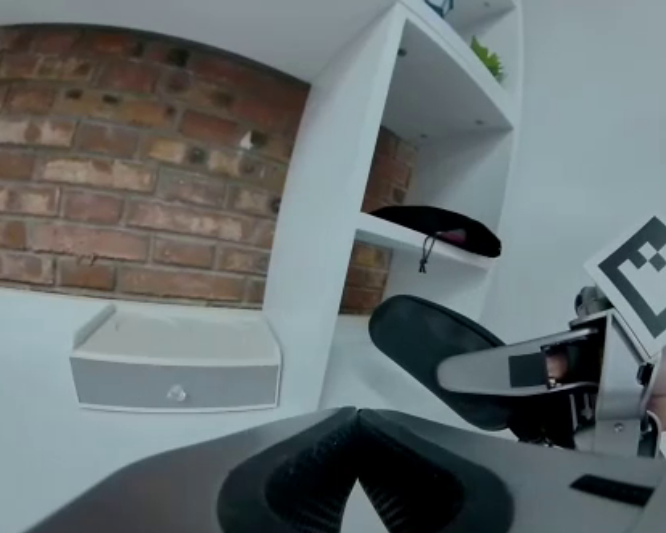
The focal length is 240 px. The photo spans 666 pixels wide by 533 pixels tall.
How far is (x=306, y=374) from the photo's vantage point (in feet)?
0.768

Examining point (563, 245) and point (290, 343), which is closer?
point (290, 343)

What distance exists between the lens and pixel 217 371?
24.6 cm

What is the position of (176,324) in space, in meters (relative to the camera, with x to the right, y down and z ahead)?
(-0.221, 0.077, 0.306)

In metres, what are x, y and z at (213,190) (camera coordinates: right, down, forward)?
(-0.221, -0.141, 0.425)

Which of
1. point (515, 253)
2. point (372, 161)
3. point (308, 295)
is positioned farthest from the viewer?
point (372, 161)

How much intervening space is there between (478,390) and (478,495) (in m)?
0.114

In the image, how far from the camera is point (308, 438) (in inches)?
2.79

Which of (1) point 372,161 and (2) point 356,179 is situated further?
(1) point 372,161

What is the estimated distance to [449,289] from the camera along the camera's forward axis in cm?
39.2

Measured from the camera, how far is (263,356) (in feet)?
0.901

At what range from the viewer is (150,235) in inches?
15.11

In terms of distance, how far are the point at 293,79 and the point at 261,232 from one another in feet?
1.067

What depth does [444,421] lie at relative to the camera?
1.003ft

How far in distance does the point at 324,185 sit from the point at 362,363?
33.9cm

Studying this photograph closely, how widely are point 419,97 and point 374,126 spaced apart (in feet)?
0.716

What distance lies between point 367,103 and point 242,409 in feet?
1.188

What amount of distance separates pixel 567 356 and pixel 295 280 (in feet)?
0.867

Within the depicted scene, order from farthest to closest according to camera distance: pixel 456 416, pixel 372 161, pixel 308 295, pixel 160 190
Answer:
pixel 372 161 → pixel 160 190 → pixel 456 416 → pixel 308 295

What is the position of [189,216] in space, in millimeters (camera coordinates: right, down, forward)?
(-261, -94, 413)

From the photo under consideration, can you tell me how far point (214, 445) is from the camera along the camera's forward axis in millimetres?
63

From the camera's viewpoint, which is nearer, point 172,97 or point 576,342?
point 576,342

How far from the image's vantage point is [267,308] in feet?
1.235
